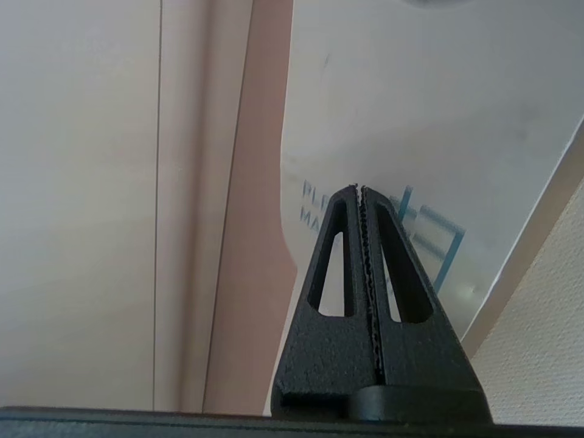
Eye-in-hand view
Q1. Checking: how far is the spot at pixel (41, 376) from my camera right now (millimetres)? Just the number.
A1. 568

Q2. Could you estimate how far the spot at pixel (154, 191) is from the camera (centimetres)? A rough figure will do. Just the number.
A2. 51

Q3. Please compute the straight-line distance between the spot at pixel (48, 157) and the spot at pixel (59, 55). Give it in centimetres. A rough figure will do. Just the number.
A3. 11

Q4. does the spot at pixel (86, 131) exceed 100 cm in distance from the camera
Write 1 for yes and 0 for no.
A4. 0

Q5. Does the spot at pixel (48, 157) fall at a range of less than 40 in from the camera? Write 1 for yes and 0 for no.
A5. 1

